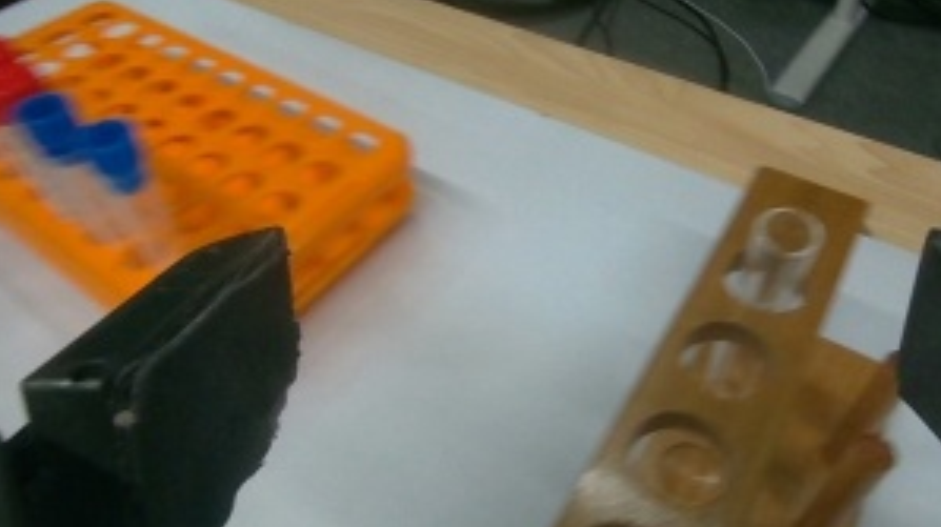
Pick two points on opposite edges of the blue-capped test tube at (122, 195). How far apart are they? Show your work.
Actual span ~ 1.5 cm
Edges: (104, 202), (151, 185)
Apparent span = sqrt((151 - 104)**2 + (202 - 185)**2) = 50 px
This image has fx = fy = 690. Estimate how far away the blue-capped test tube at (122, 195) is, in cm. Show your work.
Distance from the camera = focal length * actual span / apparent span = 690 * 1.5 / 50 = 20.7 cm
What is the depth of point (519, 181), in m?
0.344
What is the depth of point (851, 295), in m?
0.288
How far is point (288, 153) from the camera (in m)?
0.297
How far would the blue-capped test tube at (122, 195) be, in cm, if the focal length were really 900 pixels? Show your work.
Distance from the camera = focal length * actual span / apparent span = 900 * 1.5 / 50 = 27.0 cm
